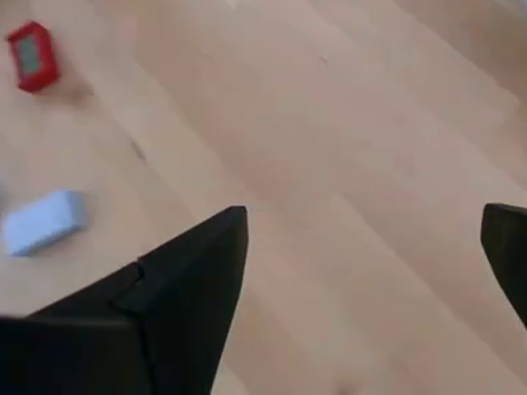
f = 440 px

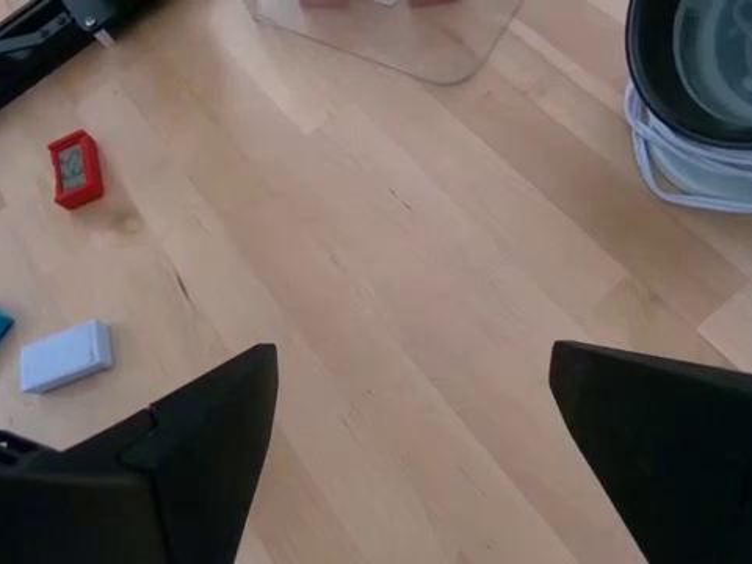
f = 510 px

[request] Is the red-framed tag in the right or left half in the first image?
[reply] left
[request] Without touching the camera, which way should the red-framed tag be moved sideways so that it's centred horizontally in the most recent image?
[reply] right
